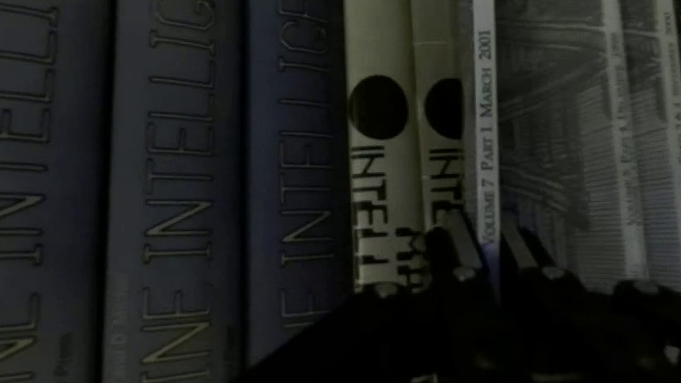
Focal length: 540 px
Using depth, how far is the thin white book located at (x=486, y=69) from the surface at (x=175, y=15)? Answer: 0.094 metres.
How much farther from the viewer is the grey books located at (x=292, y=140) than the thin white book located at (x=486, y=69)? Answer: 0.037 metres.
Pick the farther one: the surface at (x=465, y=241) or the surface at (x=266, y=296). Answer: The surface at (x=266, y=296).
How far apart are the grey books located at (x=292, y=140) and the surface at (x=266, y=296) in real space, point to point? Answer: 0.050 metres.
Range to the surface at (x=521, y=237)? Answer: 0.144 metres.
